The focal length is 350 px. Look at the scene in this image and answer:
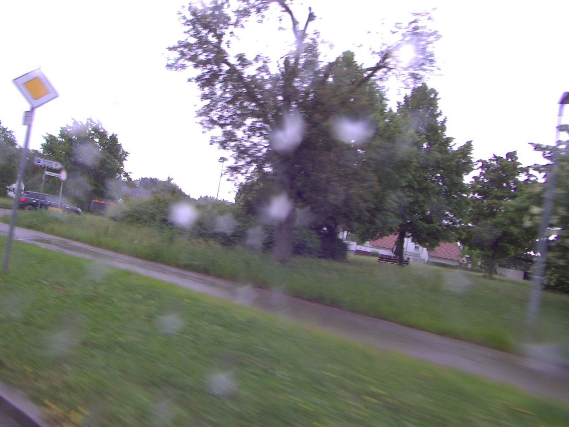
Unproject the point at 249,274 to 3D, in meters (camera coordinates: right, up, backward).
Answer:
(-0.80, -1.35, -7.92)

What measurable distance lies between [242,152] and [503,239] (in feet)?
89.9

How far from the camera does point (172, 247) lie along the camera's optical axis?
30.1 feet

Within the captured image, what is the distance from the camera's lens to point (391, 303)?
6741 mm

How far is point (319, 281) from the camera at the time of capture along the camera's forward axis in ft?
24.4

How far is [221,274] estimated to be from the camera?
26.6ft

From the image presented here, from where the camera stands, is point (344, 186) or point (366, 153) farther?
point (366, 153)

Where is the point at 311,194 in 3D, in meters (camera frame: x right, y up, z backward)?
(0.79, 0.52, -10.45)

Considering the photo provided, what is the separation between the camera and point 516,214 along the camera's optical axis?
12.0 m

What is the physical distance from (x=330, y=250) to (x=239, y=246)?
5.37 meters

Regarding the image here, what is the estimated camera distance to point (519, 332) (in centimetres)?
560

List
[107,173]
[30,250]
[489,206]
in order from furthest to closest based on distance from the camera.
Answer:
1. [107,173]
2. [489,206]
3. [30,250]

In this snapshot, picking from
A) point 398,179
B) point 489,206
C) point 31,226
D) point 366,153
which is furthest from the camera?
point 489,206

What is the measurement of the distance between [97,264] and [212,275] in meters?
2.56

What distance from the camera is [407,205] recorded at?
19.5m

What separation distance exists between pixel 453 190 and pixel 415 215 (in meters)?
2.60

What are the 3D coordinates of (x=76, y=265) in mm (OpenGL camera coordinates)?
(-3612, -867, -5876)

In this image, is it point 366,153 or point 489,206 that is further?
point 489,206

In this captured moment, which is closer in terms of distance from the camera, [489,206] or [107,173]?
[489,206]

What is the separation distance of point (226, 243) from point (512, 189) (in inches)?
952

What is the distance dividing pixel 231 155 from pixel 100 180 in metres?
33.2

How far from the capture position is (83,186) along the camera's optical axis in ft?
104

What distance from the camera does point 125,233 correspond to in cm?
1108
